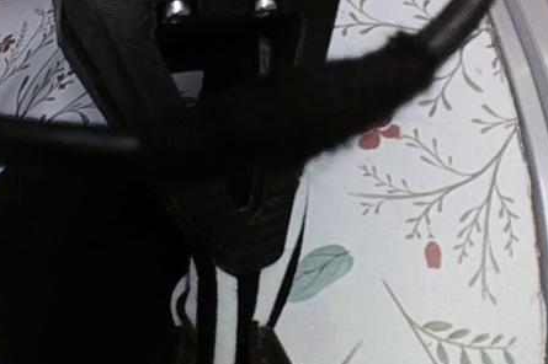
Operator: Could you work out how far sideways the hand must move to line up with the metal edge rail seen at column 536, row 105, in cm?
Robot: The lateral move that lines the hand up with the metal edge rail seen at column 536, row 105 is 12.2 cm to the right.
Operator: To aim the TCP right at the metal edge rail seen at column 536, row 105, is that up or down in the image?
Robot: In the camera picture, the jaws need to travel toward the metal edge rail seen at column 536, row 105 by going up.
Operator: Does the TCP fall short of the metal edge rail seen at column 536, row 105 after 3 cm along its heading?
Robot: yep
